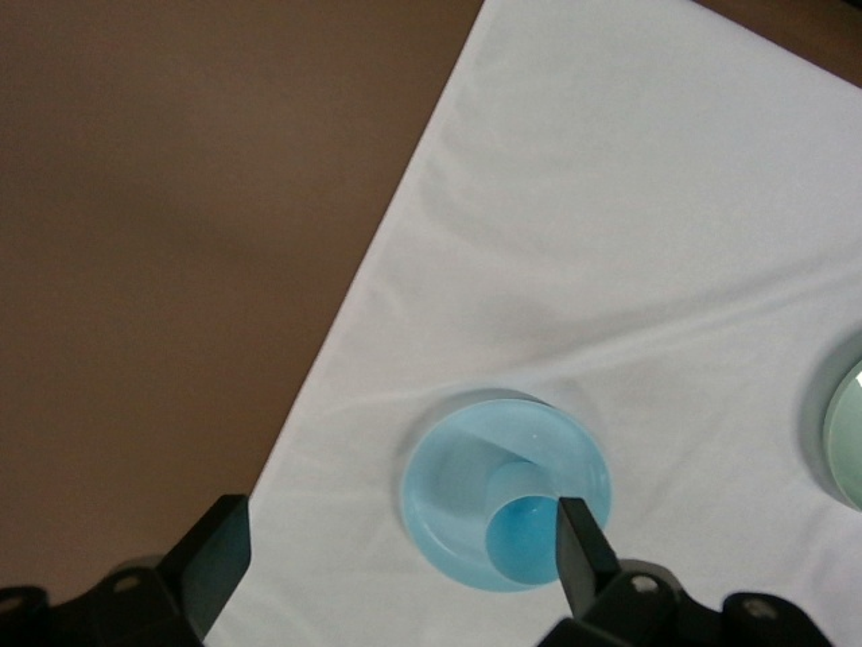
**Question:** How far is the blue cup at (528, 537) beyond where the jaws currently end, along the gripper axis? Answer in m.
**Answer:** 0.259 m

**Question:** Ignoring left-right and up-down, how far ahead of the fingers along the approach axis is the blue plate at (450, 492)? Answer in m.
**Answer:** 0.299 m

**Question:** Should the hand be moved left or right to match up with the blue plate at (450, 492)?
**Answer:** right

**Question:** You're looking through the wrist camera. How would you move to aim straight at the blue cup at (528, 537)? Answer in m.
**Answer:** right by 0.088 m, down by 0.134 m

